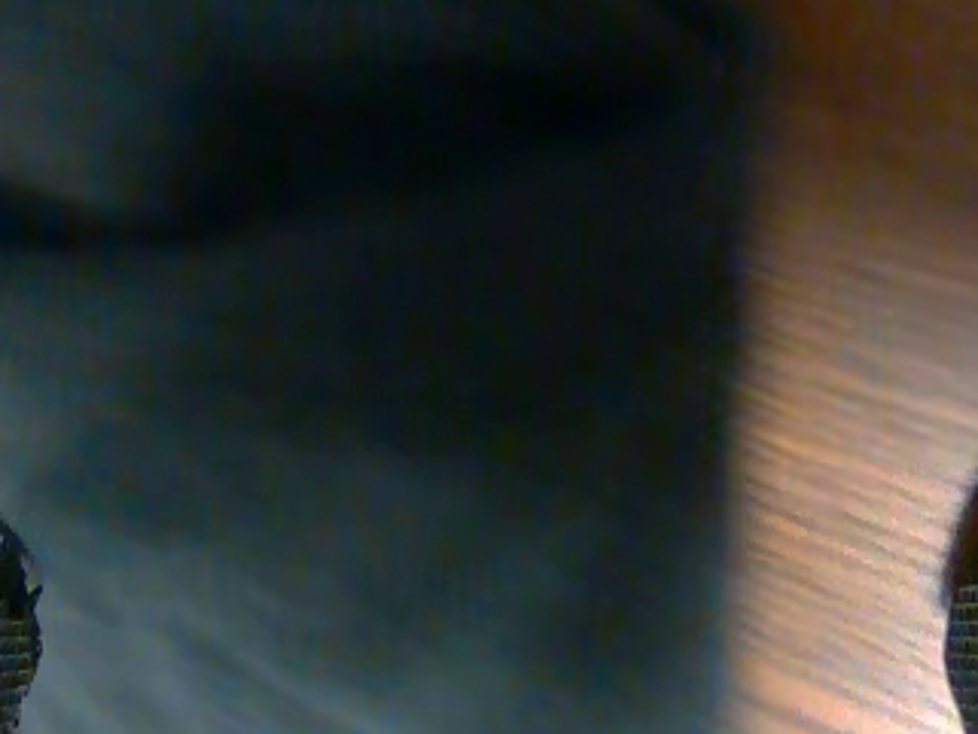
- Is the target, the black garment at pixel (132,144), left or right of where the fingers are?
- left
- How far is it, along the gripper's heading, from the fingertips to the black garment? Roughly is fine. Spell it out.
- four centimetres
